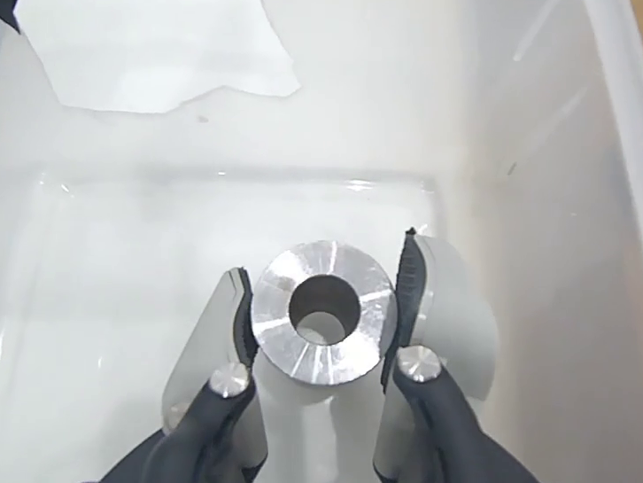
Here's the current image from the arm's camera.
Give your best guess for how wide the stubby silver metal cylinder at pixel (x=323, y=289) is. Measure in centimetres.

3.7

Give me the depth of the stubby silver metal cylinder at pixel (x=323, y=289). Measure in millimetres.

118

